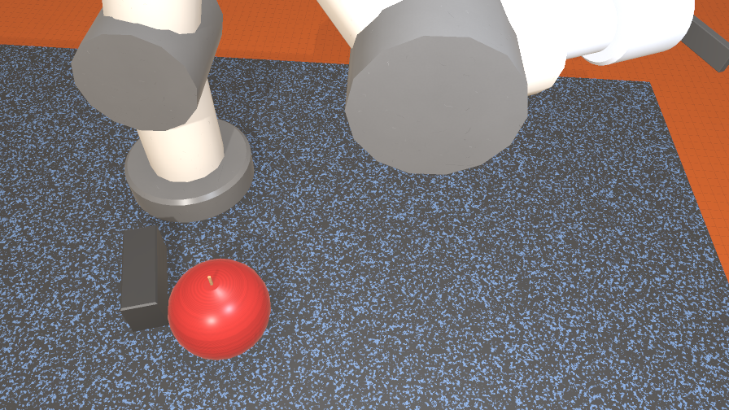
range to the block at (144, 279): 49.5 centimeters.
far object the spot at pixel (150, 185) vs the spot at pixel (411, 150): The spot at pixel (150, 185).
distance from camera to the spot at pixel (619, 154): 65.9 centimeters.
distant one of the spot at pixel (191, 87), the spot at pixel (151, 191): The spot at pixel (151, 191).
camera depth of the spot at pixel (651, 274): 55.6 centimeters.
est. distance the block at (144, 279) to the spot at pixel (151, 191): 10.6 centimeters.
the spot at pixel (150, 324) depth value: 50.2 centimeters.
